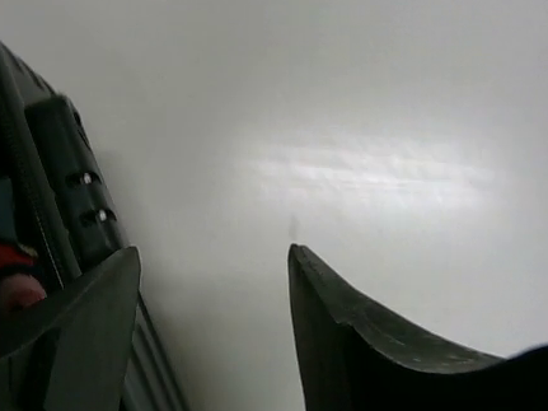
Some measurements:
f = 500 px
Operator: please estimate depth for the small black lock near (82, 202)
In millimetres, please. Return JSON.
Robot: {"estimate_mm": 162}
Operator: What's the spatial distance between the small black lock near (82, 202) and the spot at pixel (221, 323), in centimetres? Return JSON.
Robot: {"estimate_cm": 12.7}
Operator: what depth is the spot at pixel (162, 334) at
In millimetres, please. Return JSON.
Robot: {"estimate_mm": 266}
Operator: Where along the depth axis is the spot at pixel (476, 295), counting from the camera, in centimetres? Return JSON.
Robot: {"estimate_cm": 26.6}
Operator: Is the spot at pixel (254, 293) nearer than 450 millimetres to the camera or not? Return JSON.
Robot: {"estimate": true}
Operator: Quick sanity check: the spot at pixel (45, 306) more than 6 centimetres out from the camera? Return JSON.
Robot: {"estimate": true}
